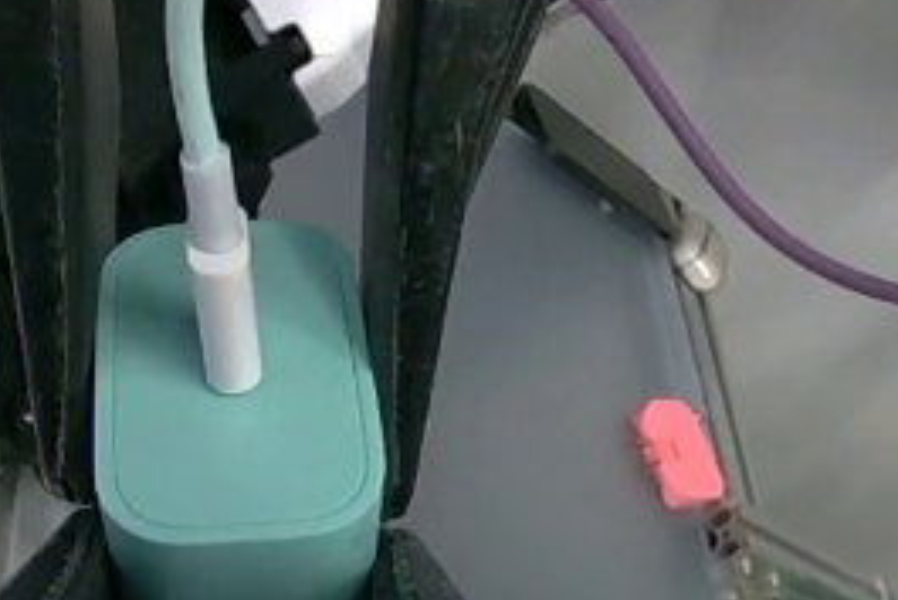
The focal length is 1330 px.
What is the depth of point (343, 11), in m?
0.418
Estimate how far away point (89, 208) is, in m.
0.136
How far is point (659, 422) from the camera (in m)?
0.805
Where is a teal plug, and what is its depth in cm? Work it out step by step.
Pixel: (238, 500)
Edge pixels: (99, 484), (384, 484)
Span in pixels = 384 - 99 = 285 px
Physical span ≈ 2.8 cm
Depth = focal length · physical span / span in pixels = 1330 · 2.8 / 285 = 13.1 cm
